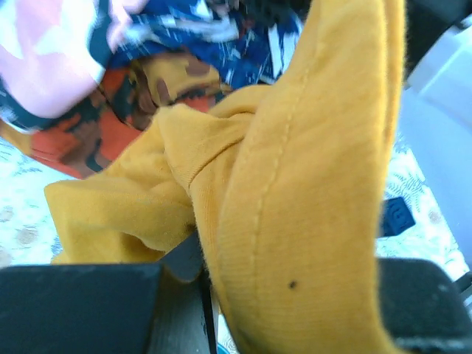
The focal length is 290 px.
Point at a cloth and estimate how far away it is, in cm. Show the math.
Location: (89, 136)
Endpoints: (29, 155), (214, 69)
Size in the image = √((214 − 29)² + (155 − 69)²) = 204 px
Actual size ≈ 26.9 cm
Distance from the camera = focal length × actual size / size in the image = 290 × 26.9 / 204 = 38.2 cm
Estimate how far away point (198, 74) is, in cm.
39.4
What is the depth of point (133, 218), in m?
0.126
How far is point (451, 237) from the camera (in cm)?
57.6
